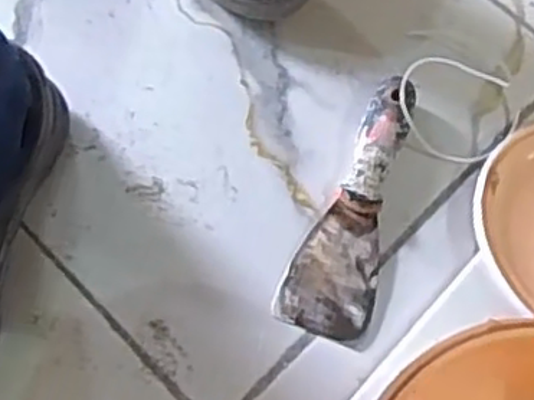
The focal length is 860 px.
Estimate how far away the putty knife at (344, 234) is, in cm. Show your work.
Opposite edges: (412, 84), (310, 333)
Real size parallel to the image plane: about 18.4 cm
Size in pixels = sqrt((412 - 310)^2 + (333 - 84)^2) = 269 px
Distance from the camera = focal length * real size / size in pixels = 860 * 18.4 / 269 = 58.8 cm
